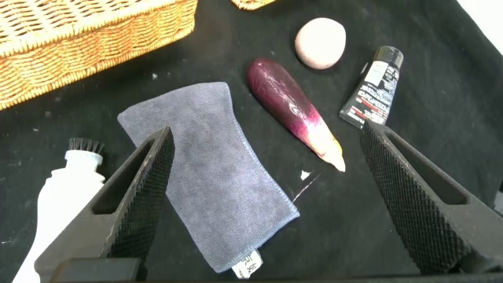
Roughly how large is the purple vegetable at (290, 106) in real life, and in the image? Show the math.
True span ≈ 16.8 cm
Edge pixels: (252, 63), (344, 165)
Span in pixels = √((344 - 252)² + (165 - 63)²) = 137 px
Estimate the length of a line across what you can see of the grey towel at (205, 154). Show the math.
True span ≈ 16.5 cm
Edge pixels: (167, 94), (261, 243)
Span in pixels = √((261 - 167)² + (243 - 94)²) = 176 px
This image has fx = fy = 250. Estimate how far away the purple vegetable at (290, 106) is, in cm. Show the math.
Depth = focal length × true span / span in pixels = 250 × 16.8 / 137 = 30.7 cm
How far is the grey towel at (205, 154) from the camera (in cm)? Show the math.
Depth = focal length × true span / span in pixels = 250 × 16.5 / 176 = 23.4 cm
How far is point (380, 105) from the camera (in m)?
0.35
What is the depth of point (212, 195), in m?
0.23
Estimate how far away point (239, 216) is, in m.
0.23
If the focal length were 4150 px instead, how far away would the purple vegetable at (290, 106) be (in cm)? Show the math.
Depth = focal length × true span / span in pixels = 4150 × 16.8 / 137 = 508.9 cm
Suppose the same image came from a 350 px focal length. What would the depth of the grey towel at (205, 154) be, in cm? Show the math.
Depth = focal length × true span / span in pixels = 350 × 16.5 / 176 = 32.8 cm
